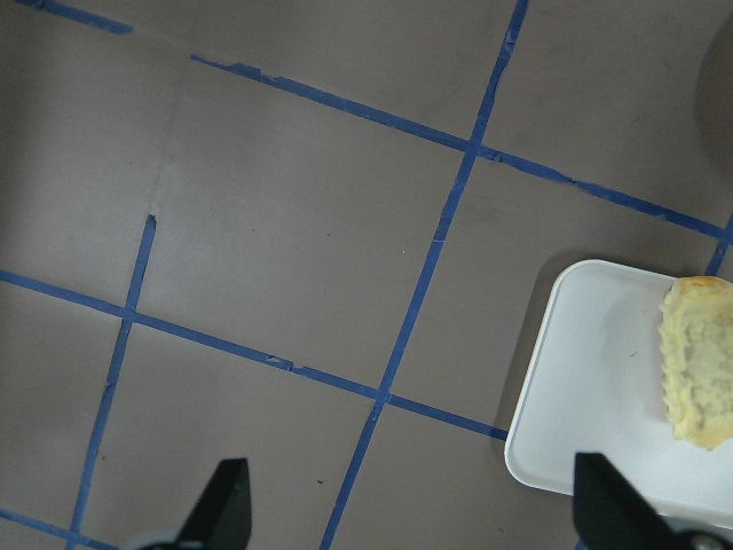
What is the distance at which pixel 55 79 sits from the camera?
44.8 centimetres

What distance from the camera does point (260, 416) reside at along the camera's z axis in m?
0.50

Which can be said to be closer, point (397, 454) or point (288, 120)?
point (288, 120)

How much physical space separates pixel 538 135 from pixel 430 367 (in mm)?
225

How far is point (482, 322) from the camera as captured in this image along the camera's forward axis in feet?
1.57

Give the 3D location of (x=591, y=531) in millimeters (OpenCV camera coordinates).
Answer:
(56, 66, 134)

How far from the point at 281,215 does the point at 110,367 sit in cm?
21.8

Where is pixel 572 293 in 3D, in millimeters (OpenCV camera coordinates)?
(177, 20, 472)

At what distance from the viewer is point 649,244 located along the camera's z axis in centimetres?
46.4

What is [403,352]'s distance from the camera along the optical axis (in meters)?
0.49

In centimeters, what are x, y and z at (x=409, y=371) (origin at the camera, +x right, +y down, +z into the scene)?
(3.3, 9.3, 48.9)

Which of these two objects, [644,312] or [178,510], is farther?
[178,510]

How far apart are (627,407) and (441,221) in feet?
0.81

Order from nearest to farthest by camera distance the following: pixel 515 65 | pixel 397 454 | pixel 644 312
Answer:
pixel 515 65
pixel 644 312
pixel 397 454

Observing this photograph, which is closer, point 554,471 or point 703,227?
point 703,227

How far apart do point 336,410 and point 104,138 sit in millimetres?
318

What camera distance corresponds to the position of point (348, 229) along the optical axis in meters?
0.47

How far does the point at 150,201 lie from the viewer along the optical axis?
1.526 feet

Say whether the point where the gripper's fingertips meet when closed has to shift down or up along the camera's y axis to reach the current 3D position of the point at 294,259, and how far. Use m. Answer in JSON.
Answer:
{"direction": "up", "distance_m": 0.071}

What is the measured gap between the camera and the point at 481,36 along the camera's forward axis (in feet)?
1.43

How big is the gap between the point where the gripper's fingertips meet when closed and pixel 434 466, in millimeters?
372

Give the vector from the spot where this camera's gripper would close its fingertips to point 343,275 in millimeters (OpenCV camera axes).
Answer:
(-38, -56, 315)

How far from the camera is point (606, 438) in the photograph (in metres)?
0.50

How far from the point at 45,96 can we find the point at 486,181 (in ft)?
1.26

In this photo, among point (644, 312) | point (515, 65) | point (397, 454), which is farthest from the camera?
point (397, 454)

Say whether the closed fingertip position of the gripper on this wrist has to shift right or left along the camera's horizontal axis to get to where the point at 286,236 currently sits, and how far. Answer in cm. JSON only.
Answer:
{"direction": "left", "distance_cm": 8.7}

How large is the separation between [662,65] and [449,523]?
455mm
